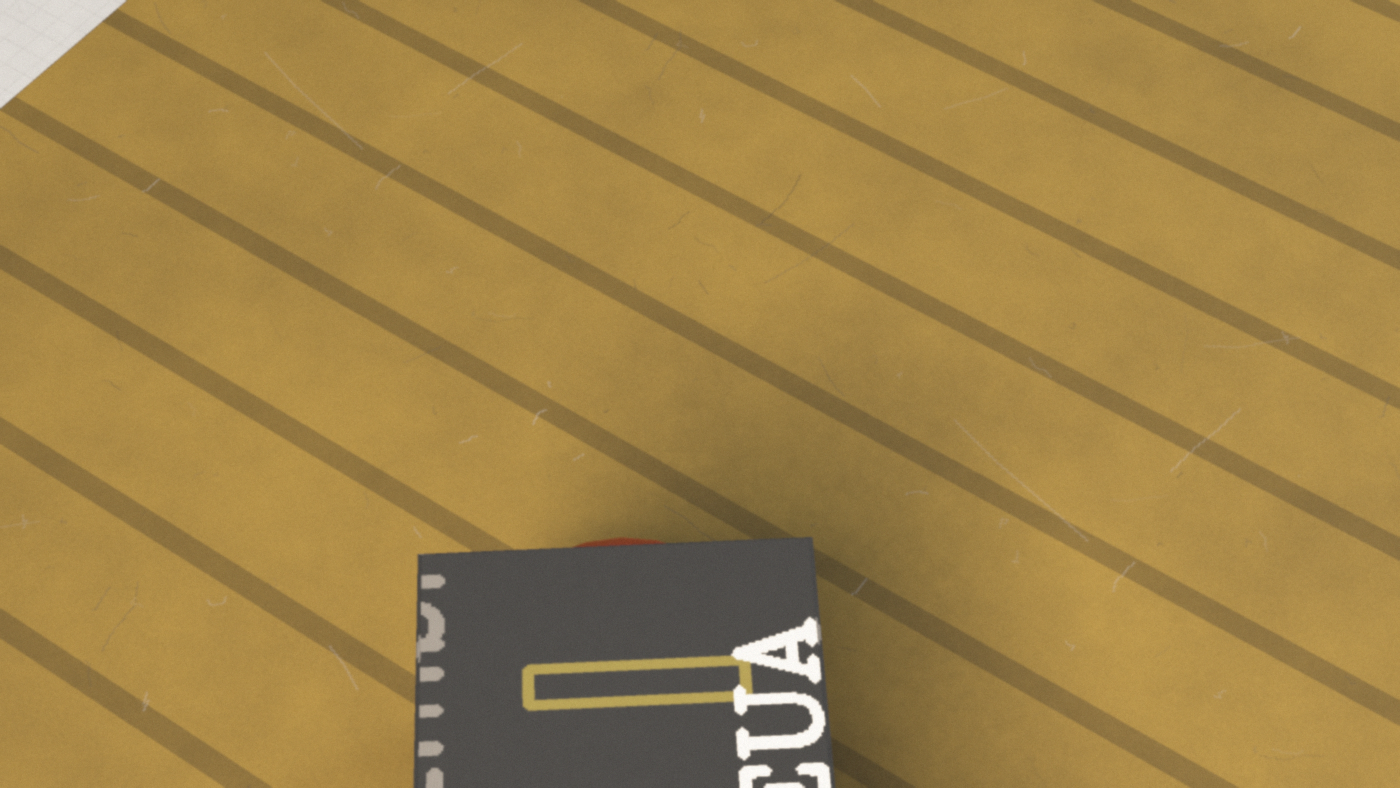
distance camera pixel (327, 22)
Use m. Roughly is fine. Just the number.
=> 0.74
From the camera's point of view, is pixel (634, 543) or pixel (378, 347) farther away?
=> pixel (378, 347)
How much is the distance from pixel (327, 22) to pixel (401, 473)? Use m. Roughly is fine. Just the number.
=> 0.16
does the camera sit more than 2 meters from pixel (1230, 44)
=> No.
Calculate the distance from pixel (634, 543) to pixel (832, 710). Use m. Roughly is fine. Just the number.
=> 0.07
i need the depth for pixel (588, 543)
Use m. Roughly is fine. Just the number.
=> 0.57
